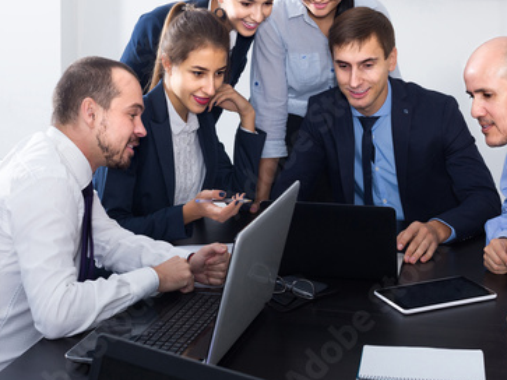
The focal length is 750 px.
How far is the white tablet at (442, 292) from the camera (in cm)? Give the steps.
Edges: (373, 292), (496, 295)
Real size ≈ 27.5 cm
Size in the image = √((496 - 373)² + (295 - 292)²) = 123 px
Depth = focal length · real size / size in the image = 750 · 27.5 / 123 = 167.7 cm
